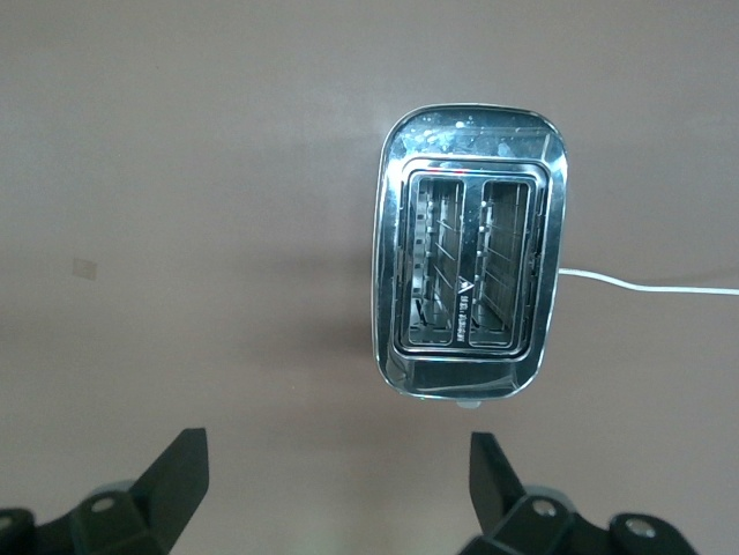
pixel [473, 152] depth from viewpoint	34.8 cm
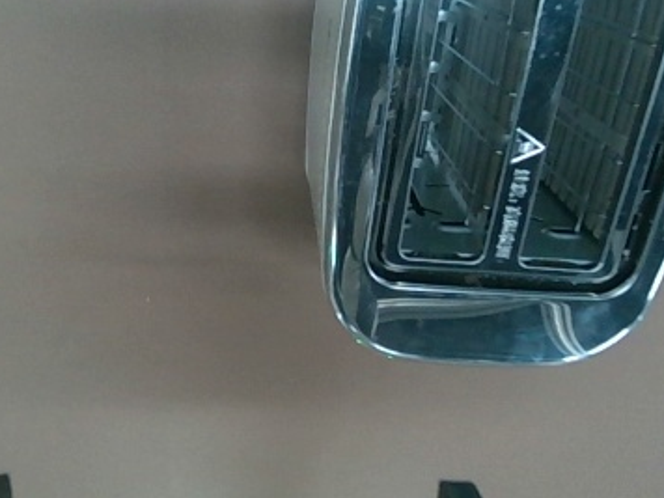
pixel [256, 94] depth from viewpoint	45.5 cm
